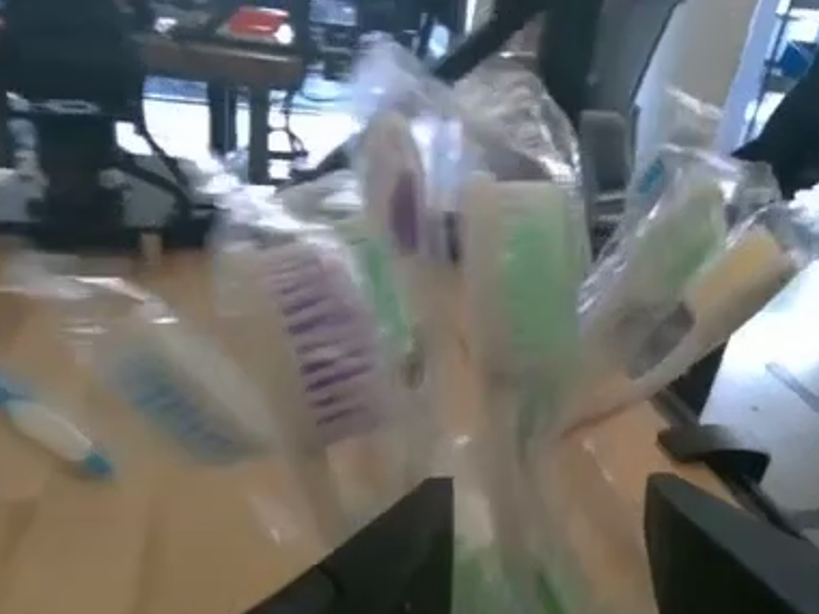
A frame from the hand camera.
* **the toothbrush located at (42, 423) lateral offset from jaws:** 22 cm to the left
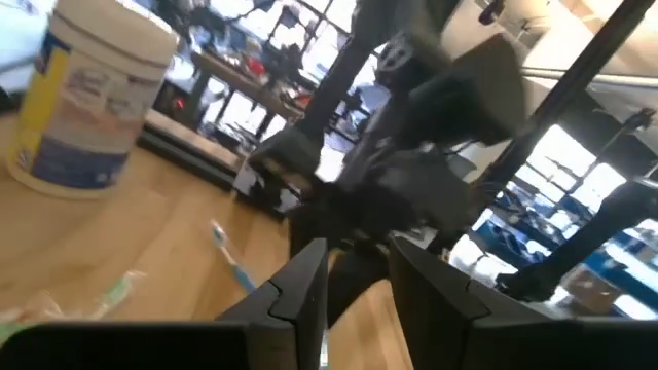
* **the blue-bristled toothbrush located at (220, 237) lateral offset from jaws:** 16 cm to the left
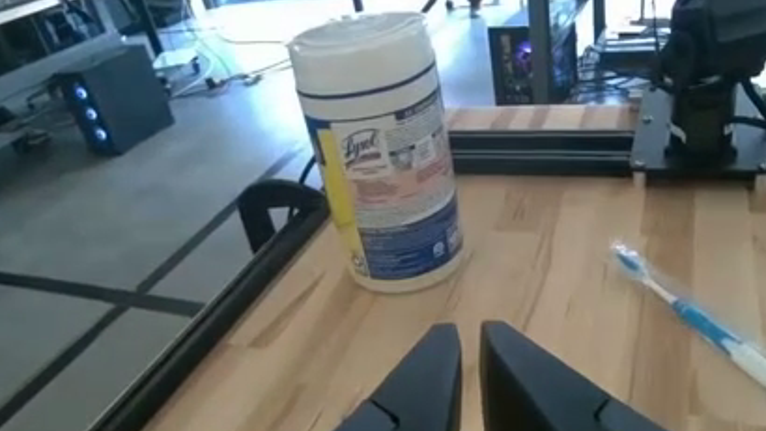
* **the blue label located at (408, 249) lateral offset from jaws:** 2 cm to the left
